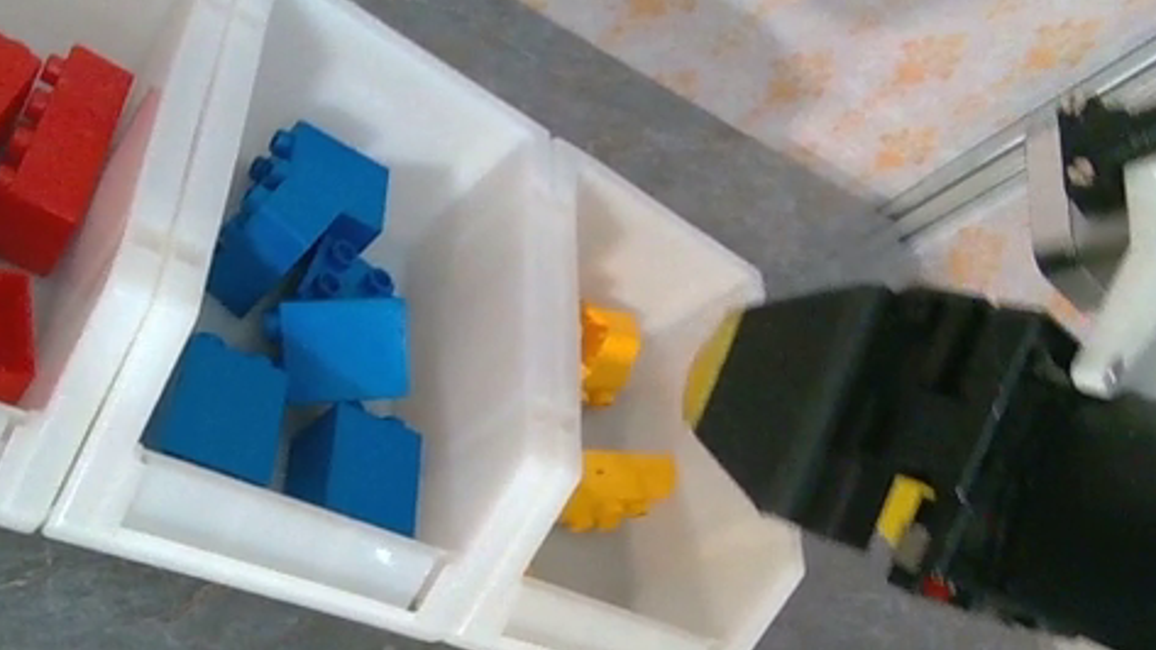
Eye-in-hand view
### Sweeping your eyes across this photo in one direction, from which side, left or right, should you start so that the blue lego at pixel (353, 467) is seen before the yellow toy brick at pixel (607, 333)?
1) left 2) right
1) left

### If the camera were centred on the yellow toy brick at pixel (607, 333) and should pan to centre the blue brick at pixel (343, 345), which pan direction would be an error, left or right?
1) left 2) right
2) right

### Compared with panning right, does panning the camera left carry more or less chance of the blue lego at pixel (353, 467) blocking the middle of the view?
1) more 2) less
1) more

